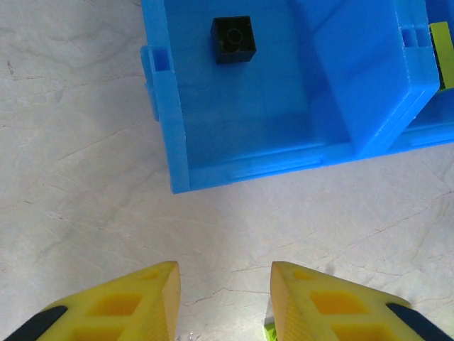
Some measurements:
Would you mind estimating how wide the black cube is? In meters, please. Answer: About 0.035 m.
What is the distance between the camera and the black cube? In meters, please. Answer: About 0.235 m.
